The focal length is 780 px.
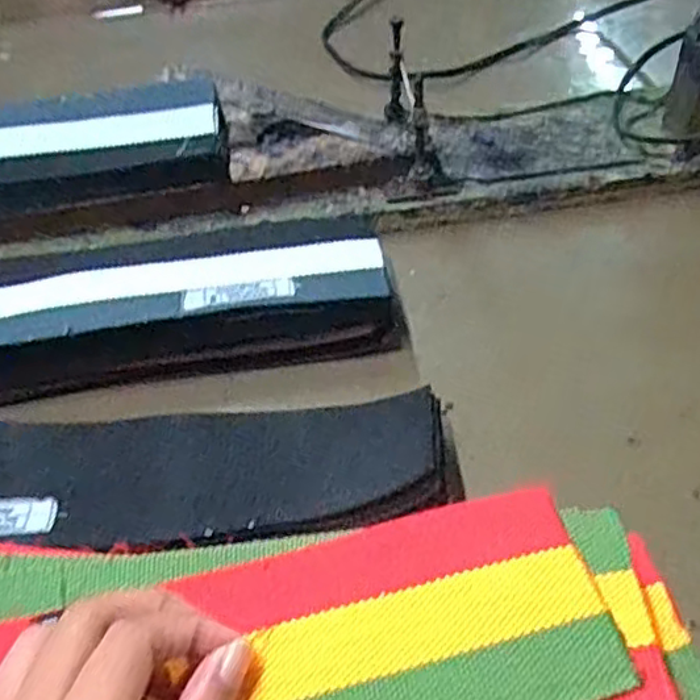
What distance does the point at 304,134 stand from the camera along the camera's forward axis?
0.533 metres

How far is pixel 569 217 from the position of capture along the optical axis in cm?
51.3

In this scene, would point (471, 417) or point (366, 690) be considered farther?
point (471, 417)

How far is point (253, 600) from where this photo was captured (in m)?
0.283

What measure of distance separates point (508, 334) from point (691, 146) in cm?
20.3

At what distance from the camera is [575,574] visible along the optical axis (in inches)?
10.99

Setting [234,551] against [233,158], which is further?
[233,158]

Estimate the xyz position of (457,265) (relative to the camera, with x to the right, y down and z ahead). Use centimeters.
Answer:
(6.9, -5.4, 49.6)

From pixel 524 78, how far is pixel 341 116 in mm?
179

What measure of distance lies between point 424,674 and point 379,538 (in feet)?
0.167

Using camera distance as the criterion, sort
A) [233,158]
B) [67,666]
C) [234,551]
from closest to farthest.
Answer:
[67,666]
[234,551]
[233,158]

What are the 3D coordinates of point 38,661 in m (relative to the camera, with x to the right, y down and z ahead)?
(-0.094, 0.094, 0.240)

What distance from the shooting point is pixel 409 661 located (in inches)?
10.53

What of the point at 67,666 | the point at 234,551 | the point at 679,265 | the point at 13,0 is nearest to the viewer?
the point at 67,666

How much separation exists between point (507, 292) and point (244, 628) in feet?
0.891

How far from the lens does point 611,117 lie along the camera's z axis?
559 millimetres

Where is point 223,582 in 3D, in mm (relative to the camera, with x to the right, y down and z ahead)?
(-46, 85, 287)

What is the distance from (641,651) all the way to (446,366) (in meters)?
0.209

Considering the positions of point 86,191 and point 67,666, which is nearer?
point 67,666

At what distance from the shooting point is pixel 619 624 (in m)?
0.265

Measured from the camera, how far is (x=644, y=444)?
40.2 cm

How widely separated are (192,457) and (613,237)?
297mm

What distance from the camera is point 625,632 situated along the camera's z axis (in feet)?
0.864
